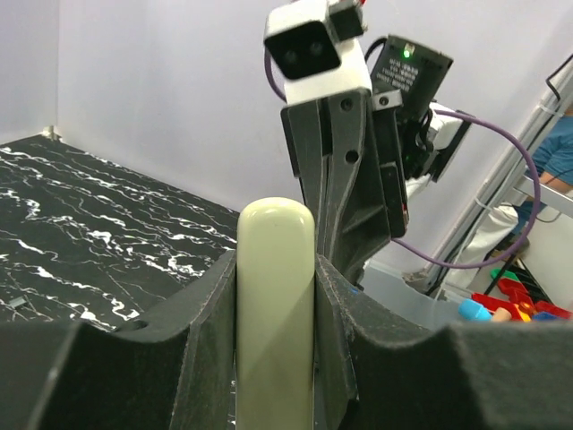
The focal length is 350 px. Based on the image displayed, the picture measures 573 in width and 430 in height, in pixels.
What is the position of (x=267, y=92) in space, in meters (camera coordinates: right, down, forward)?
(-0.027, -0.269, 0.754)

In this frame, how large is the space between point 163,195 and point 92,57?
371 millimetres

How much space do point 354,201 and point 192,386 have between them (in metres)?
0.175

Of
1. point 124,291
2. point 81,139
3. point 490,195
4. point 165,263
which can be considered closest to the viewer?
point 124,291

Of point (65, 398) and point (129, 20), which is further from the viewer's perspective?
point (129, 20)

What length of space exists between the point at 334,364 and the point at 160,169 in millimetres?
879

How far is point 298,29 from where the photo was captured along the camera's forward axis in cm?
21.0

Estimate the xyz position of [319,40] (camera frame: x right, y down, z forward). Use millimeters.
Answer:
(24, -109, 215)

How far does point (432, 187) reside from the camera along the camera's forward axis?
0.767 meters

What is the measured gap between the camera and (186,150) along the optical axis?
0.855 metres

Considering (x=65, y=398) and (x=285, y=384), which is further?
(x=285, y=384)

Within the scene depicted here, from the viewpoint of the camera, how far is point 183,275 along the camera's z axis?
0.621m

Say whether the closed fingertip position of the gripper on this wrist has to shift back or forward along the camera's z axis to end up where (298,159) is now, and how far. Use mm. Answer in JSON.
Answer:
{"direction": "forward", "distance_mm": 74}

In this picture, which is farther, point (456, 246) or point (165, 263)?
point (456, 246)

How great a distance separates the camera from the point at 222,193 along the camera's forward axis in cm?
87.8

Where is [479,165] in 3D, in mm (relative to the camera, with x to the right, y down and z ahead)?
(416, -110, 725)

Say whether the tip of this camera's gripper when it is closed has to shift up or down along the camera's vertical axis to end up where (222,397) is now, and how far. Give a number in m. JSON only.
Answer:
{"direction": "down", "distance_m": 0.036}

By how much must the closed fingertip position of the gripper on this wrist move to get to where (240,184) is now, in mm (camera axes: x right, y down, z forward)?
(-95, -98, 708)

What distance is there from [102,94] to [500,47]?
865 millimetres

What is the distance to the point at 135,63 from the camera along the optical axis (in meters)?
0.800

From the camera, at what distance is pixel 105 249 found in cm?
61.3

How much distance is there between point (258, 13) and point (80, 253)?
56.4cm

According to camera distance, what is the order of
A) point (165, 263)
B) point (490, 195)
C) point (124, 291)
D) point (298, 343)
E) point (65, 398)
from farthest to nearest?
point (490, 195) > point (165, 263) > point (124, 291) > point (298, 343) > point (65, 398)

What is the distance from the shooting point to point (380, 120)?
23.0 cm

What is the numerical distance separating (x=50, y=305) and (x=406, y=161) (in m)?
0.501

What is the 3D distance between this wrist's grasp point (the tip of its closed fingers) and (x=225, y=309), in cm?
4.6

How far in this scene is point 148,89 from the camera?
0.817 metres
